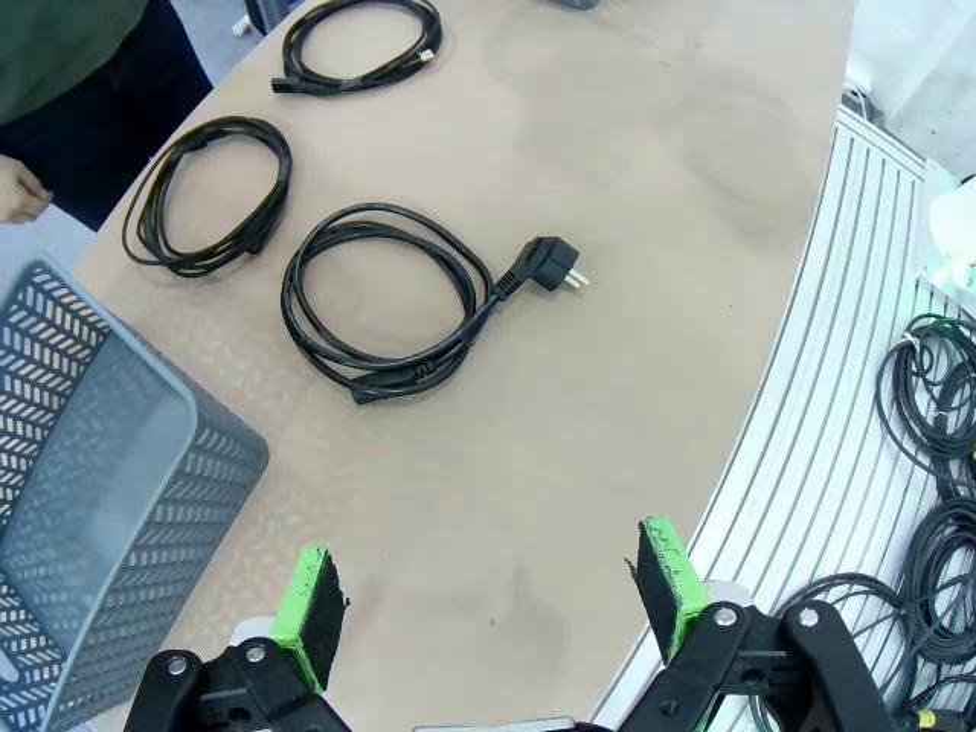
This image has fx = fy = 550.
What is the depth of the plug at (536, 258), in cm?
40.7
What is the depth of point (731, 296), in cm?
41.4
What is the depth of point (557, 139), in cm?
45.3
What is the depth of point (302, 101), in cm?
47.1
